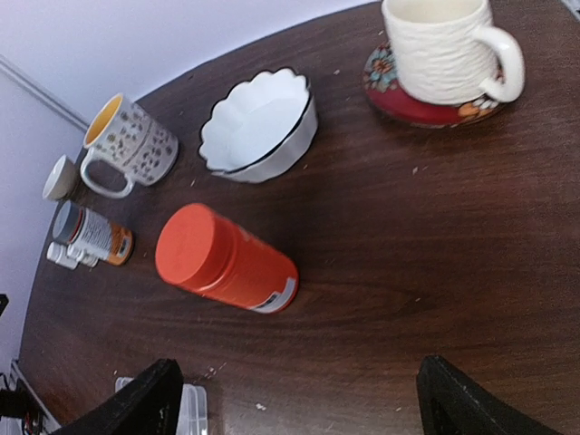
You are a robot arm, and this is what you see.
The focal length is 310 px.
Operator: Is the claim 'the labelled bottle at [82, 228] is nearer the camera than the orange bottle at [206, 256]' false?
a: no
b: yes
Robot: b
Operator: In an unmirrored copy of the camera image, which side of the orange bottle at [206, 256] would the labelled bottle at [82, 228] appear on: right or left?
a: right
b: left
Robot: b
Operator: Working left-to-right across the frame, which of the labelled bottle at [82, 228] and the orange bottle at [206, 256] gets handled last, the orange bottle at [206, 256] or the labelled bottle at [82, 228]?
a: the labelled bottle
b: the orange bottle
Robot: b
